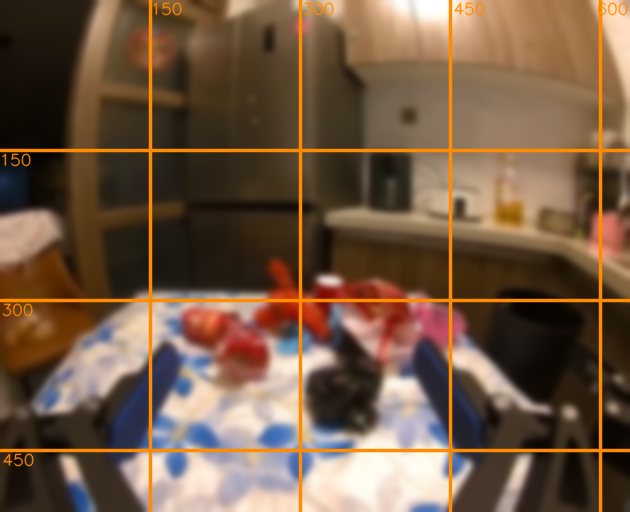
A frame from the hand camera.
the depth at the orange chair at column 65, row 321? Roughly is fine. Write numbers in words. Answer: Seventy-seven centimetres.
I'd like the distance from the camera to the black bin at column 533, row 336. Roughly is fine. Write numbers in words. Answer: Thirty-seven centimetres.
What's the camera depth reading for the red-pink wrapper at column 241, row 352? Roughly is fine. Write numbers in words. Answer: Thirty-four centimetres.
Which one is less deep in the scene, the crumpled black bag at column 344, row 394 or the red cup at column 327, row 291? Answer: The crumpled black bag.
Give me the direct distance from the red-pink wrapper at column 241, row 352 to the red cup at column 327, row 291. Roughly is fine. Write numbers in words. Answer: Twenty-two centimetres.
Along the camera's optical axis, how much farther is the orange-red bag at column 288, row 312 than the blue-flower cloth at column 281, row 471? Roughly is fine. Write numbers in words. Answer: Twenty-five centimetres.
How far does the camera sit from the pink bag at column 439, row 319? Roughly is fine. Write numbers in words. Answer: Forty-five centimetres.
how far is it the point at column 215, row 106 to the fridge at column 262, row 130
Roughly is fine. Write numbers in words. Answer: Thirty-two centimetres.
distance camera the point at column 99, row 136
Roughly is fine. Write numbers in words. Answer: Eighty-eight centimetres.
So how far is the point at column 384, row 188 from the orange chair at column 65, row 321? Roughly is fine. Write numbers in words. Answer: One hundred fifty-two centimetres.
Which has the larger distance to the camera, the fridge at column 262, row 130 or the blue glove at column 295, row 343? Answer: The fridge.
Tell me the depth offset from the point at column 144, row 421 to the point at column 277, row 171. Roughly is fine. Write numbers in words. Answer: One hundred centimetres.
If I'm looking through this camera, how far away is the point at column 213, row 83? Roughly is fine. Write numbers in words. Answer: One hundred eleven centimetres.
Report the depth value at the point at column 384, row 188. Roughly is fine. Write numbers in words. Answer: One hundred thirty centimetres.
